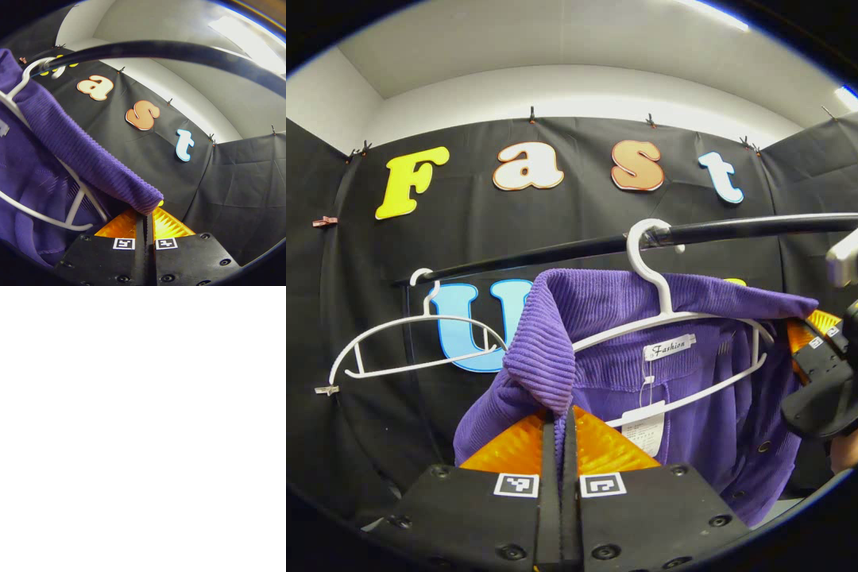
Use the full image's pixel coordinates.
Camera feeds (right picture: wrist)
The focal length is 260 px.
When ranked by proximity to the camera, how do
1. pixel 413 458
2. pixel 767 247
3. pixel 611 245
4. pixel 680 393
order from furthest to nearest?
1. pixel 767 247
2. pixel 413 458
3. pixel 611 245
4. pixel 680 393

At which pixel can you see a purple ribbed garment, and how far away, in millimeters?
(606,318), 179 millimeters

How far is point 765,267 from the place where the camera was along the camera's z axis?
79.2cm

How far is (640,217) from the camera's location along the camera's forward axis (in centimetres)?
78.7

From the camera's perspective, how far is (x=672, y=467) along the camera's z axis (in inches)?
2.55

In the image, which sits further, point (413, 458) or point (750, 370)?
point (413, 458)

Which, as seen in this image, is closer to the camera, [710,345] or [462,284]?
[710,345]

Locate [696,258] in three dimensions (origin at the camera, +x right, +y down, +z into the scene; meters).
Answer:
(0.404, -0.104, 0.751)

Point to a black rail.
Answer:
[725,230]

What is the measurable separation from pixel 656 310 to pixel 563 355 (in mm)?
99

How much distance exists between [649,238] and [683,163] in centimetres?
91.8

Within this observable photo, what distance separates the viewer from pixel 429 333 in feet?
2.199

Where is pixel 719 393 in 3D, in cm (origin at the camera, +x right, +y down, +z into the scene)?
(14.0, 11.3, 19.0)

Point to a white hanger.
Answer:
(662,318)

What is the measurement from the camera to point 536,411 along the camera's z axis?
0.128 m

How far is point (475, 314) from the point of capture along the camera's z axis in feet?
2.278

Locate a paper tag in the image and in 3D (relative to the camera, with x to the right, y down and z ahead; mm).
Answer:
[644,424], at (58, 121, 164)

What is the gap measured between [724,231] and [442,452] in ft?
3.459

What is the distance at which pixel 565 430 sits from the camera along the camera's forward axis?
107mm

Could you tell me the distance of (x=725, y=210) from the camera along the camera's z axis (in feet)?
2.719

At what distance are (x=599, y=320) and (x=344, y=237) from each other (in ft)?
3.316
